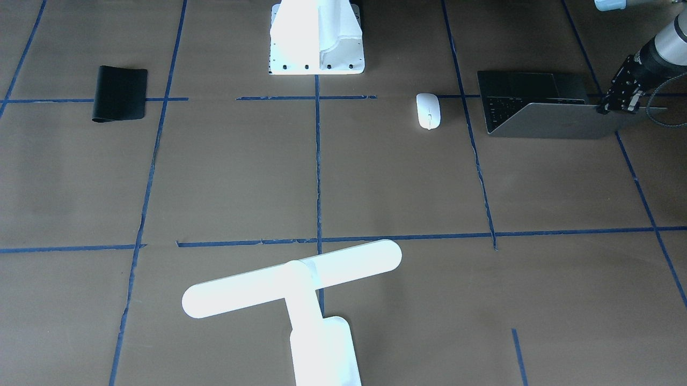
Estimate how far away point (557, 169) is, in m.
0.938
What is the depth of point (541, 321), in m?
0.784
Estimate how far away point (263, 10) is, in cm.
112.3
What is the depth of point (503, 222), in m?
0.877
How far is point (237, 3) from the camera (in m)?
1.125
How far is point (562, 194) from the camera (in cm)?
91.5
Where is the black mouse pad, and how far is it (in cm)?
(120, 93), 96.9 cm
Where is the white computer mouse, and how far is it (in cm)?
(428, 104), 97.4 cm
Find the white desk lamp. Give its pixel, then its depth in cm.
(322, 350), 42.0 cm
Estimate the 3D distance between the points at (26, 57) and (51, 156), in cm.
34.6
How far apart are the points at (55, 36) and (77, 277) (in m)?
0.723
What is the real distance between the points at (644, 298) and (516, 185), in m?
0.359
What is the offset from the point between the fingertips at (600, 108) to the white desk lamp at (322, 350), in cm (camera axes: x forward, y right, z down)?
-35.6, -56.0, 36.0
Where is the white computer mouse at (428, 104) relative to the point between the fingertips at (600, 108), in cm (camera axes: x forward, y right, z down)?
19.8, -31.6, -5.6
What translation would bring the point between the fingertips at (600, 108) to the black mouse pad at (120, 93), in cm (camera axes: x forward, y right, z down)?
19.3, -112.2, -8.4
